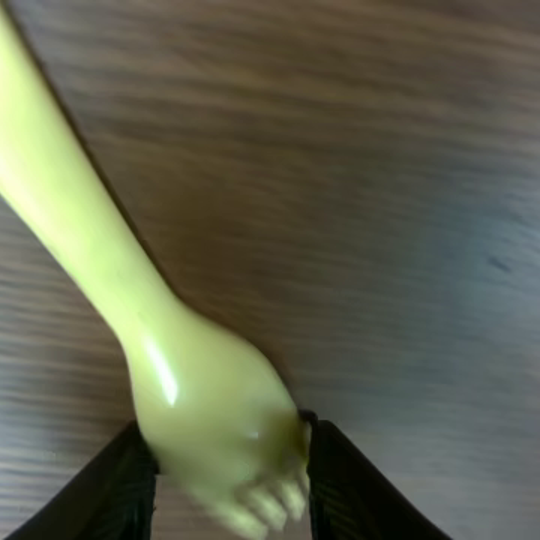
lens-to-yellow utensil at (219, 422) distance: 9.1 cm
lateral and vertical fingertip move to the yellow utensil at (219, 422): 0.2 cm left, then 0.7 cm up
